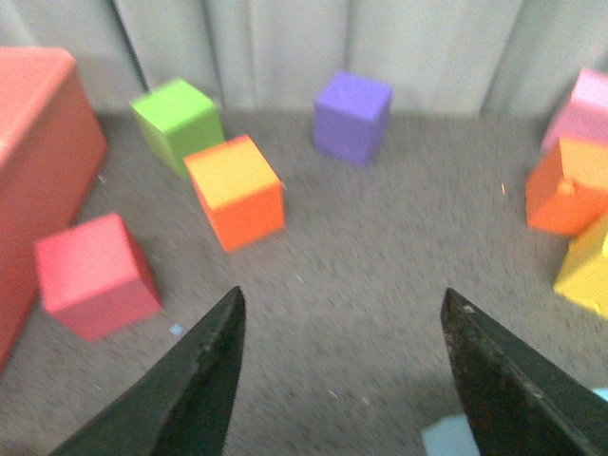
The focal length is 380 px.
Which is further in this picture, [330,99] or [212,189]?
[330,99]

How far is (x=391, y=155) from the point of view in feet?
1.485

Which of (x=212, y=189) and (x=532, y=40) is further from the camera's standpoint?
(x=532, y=40)

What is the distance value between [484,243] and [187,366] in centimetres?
36.1

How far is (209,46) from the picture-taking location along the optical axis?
405 mm

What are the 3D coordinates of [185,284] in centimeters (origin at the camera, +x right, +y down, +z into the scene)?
(-10.2, 4.4, 32.8)

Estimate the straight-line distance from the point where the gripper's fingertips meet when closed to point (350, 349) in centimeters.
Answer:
21.2

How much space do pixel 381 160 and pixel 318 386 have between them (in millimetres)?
272

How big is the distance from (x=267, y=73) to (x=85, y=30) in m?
0.197

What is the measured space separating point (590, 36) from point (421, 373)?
0.364 m

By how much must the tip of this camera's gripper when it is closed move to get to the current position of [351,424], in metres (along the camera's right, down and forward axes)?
(0.025, 0.113, 0.163)

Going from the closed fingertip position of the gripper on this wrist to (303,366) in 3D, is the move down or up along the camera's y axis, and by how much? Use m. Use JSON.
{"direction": "down", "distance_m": 0.080}

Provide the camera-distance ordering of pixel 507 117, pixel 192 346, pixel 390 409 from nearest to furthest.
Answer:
pixel 192 346, pixel 390 409, pixel 507 117

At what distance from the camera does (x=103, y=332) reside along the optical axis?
29.2cm

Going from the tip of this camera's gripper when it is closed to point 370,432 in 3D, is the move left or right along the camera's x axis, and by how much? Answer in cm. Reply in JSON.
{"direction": "right", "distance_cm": 3.8}

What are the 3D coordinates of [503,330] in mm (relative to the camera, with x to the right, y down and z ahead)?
(44, 21, 83)

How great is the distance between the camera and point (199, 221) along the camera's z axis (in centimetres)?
37.7

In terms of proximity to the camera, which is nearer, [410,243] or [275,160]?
[410,243]

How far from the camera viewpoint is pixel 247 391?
0.906 feet

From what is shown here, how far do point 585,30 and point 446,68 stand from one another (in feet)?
0.426

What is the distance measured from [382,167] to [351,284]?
0.542 ft

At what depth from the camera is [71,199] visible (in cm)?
36.1

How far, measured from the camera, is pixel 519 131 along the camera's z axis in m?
0.477

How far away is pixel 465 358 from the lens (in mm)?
86

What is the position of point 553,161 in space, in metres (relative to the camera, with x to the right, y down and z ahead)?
(0.243, -0.070, 0.365)

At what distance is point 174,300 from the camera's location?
31.7 cm

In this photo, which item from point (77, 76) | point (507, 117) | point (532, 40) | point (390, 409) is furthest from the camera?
point (507, 117)
